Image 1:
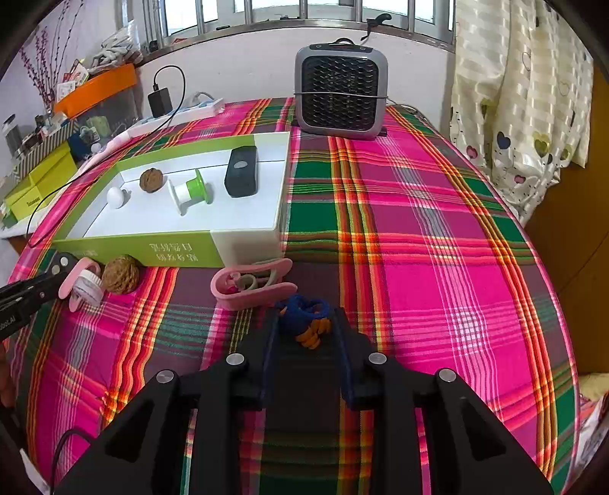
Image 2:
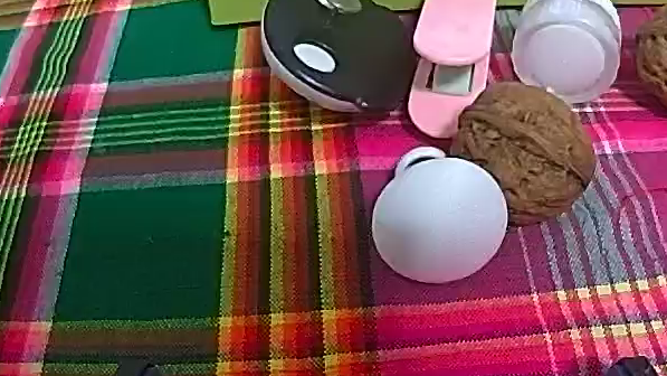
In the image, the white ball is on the right.
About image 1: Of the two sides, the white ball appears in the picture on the left.
